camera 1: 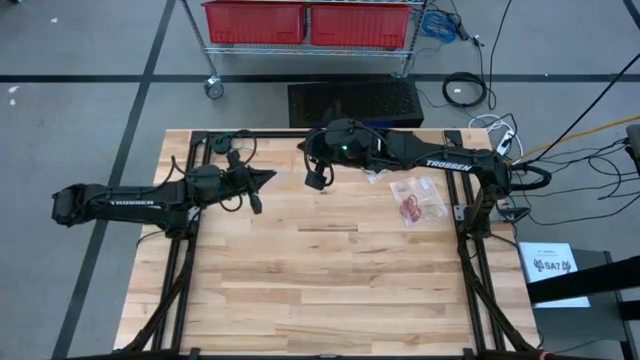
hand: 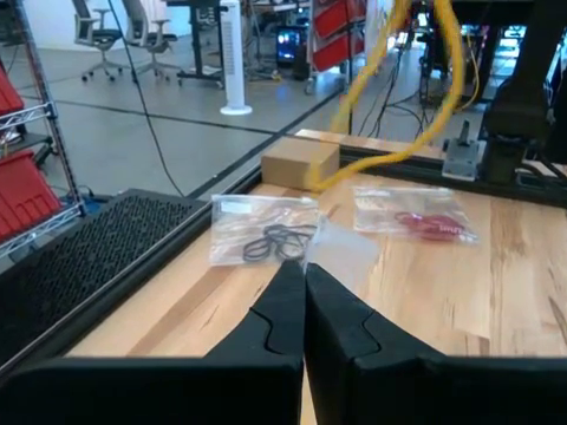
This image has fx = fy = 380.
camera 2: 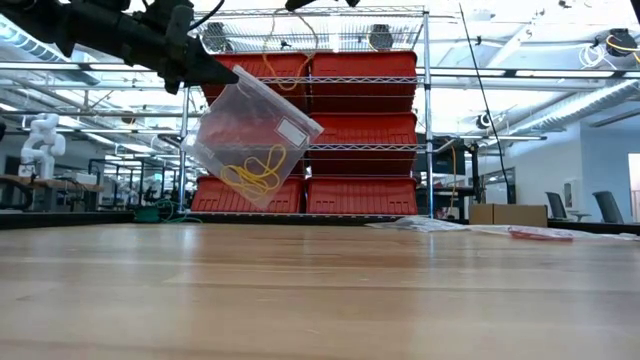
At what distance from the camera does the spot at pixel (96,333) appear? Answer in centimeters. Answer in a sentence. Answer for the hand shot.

I'd estimate 37.6cm.

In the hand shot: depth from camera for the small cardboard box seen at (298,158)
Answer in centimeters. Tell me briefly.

63.3cm.

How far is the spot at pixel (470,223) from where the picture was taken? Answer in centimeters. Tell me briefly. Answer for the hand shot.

Somewhere near 55.2cm.

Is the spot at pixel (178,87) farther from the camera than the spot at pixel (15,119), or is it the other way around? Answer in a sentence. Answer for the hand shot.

The spot at pixel (178,87) is farther.

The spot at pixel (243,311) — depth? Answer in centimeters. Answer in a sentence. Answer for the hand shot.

It's 40.6cm away.

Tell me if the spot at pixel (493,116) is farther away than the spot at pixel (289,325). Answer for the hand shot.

yep

